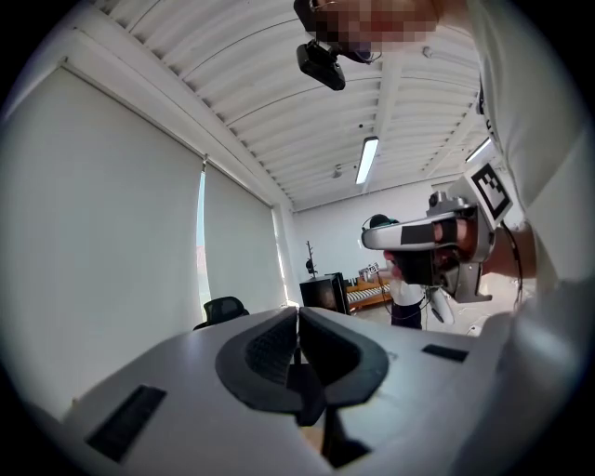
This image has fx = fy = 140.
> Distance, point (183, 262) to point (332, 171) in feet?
Around 10.2 ft.
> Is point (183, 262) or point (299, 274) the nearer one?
Point (183, 262).
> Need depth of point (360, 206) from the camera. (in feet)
Around 11.7 ft.
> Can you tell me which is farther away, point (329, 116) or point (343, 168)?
Point (343, 168).
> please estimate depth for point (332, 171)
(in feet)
Around 9.6 ft.
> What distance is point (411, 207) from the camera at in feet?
Around 10.4 ft.
